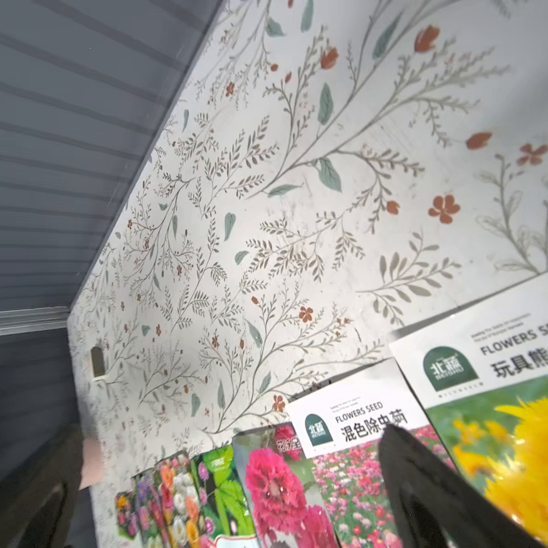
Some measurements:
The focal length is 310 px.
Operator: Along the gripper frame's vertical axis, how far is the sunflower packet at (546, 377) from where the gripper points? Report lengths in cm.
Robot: down: 3.1 centimetres
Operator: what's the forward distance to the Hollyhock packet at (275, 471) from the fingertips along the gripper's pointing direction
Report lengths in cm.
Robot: 12.4 centimetres
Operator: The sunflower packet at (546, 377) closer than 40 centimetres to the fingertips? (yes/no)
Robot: yes
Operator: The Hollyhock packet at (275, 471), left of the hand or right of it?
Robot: right
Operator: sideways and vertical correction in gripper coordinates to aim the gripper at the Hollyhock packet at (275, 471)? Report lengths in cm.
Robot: right: 3.7 centimetres and down: 21.1 centimetres
